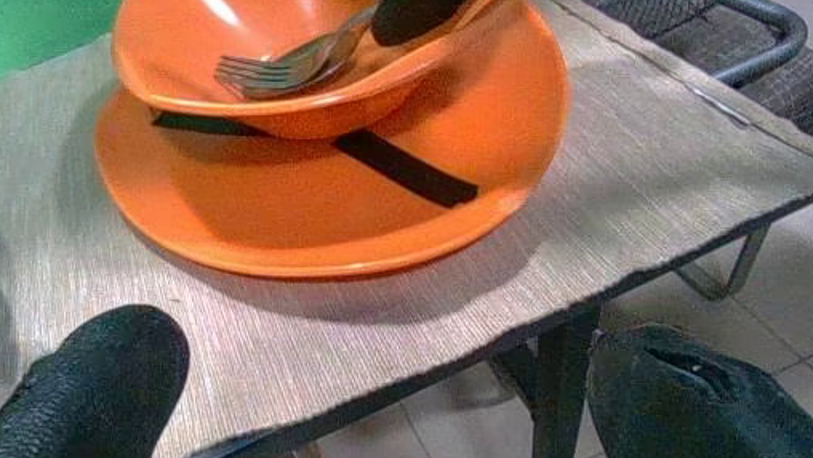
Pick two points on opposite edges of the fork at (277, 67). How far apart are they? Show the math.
Real span ≈ 6.7 cm
Endpoints: (227, 84), (359, 40)
Span in pixels = √((359 − 227)² + (84 − 40)²) = 139 px
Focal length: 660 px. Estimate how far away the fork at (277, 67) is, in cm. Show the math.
Depth = focal length × real span / span in pixels = 660 × 6.7 / 139 = 31.8 cm
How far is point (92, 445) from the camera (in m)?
0.069
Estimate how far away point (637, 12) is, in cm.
72.5
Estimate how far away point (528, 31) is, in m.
0.297
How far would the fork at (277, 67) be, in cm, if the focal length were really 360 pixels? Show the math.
Depth = focal length × real span / span in pixels = 360 × 6.7 / 139 = 17.4 cm
